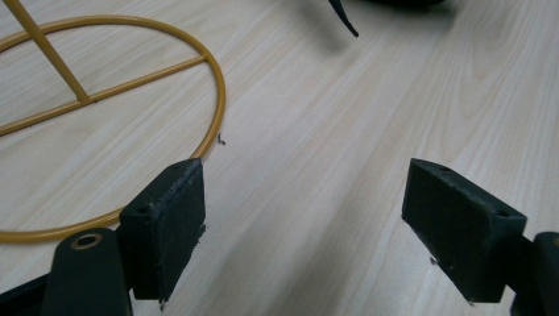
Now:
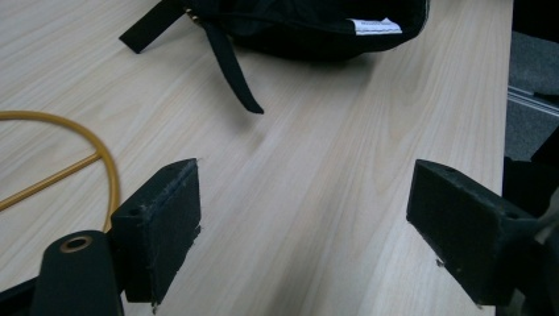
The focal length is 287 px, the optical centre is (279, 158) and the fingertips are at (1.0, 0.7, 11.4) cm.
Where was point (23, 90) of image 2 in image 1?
[133, 1]
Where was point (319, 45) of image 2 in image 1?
out of view
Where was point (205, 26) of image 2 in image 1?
out of view
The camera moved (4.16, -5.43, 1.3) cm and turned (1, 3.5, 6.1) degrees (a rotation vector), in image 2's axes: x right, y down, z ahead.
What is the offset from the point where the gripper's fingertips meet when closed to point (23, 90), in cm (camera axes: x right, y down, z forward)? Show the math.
Match in image 1: (133, 1)
Lens distortion: small
Without the rotation = (133, 1) rotated by (-1, -3.5, -6.1) degrees = (95, 20)
Shift in x = 95 - 23 = 72 px
Pixels from centre = 95 - 279 = -184 px
Depth = (focal length * move right - pixels from centre * move ahead) / shift = (287 * 4.16 - (-184) * 1.3) / 72 = (1193.92 - (-239.2)) / 72 = 1433.12 / 72 = 19.9 cm
Right of the camera ~ -18.0 cm
Down from the camera ~ -4.8 cm
From the fingertips = (right, down, depth) - fingertips = (-18.0, -4.8, 19.9) - (1.0, 0.7, 11.4) = (-19.0, -5.5, 8.5) cm
Would closing now pinch that exact spot? no
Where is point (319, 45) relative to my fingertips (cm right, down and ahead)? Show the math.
Match in image 1: out of view, so can't triangulate
Estimated depth ~ 19.3 cm
Right of the camera = (x - centre x) * depth / focal length = (319 - 279) * 19.3 / 287 = 2.7 cm
Down from the camera = (y - centre y) * depth / focal length = (45 - 158) * 19.3 / 287 = -7.6 cm
From the fingertips = (right, down, depth) - fingertips = (2.7, -7.6, 19.3) - (1.0, 0.7, 11.4) = (1.7, -8.3, 7.9) cm
Would closing now pinch that exact spot? no
